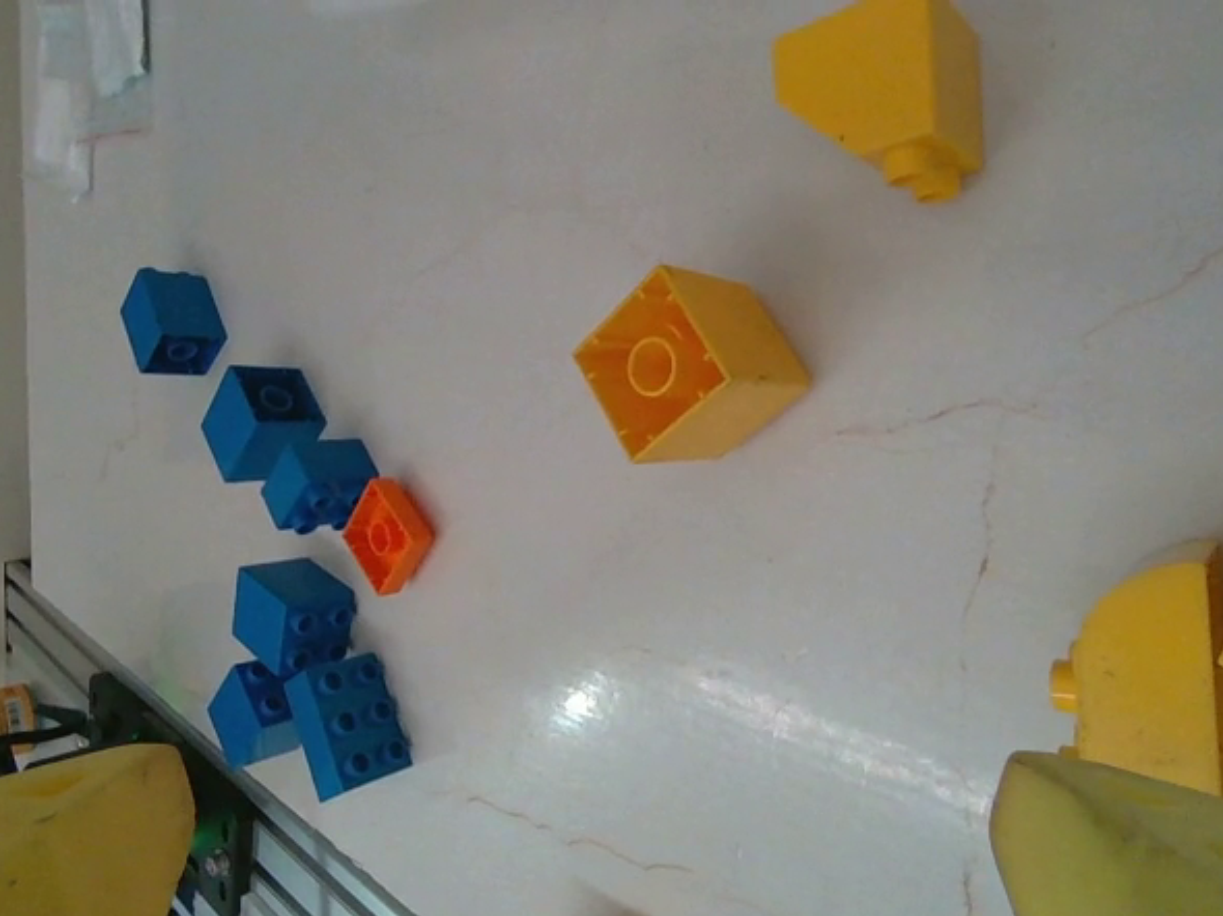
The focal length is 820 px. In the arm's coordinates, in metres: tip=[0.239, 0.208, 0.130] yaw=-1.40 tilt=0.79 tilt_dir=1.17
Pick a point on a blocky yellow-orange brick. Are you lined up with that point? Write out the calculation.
Blocky yellow-orange brick: at (689, 367)
Spot straight below the gripper: (929, 618)
Gap right in the image ≈ -0.039 m
Gap up in the image ≈ 0.055 m
Image right, in the arm's axes = (cos(yaw), sin(yaw)) = (cos(-1.40), sin(-1.40)) = (0.170, -0.985)
Image up, in the arm's axes = (-sin(yaw), cos(yaw)) = (0.985, 0.170)
Move = gap right × image right + gap up × image up = -0.039 × (0.170, -0.985) + 0.055 × (0.985, 0.170) = (0.048, 0.048) m
Target = tip + move = (0.239, 0.208) + (0.048, 0.048) = (0.287, 0.256) m
Length of the move = √(0.048² + 0.048²) = 0.068 m
Lined up (within 0.02 m)? 0.068 ≥ 0.02, so no
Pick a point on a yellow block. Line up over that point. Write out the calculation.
Yellow block: at (882, 73)
Spot straight below the gripper: (929, 618)
Gap right in the image ≈ -0.002 m
Gap up in the image ≈ 0.109 m
Image right, in the arm's axes = (cos(yaw), sin(yaw)) = (cos(-1.40), sin(-1.40)) = (0.170, -0.985)
Image up, in the arm's axes = (-sin(yaw), cos(yaw)) = (0.985, 0.170)
Move = gap right × image right + gap up × image up = -0.002 × (0.170, -0.985) + 0.109 × (0.985, 0.170) = (0.107, 0.021) m
Target = tip + move = (0.239, 0.208) + (0.107, 0.021) = (0.346, 0.229) m
Length of the move = √(0.107² + 0.021²) = 0.109 m
Lined up before moving (within 0.02 m)? 0.109 ≥ 0.02, so no
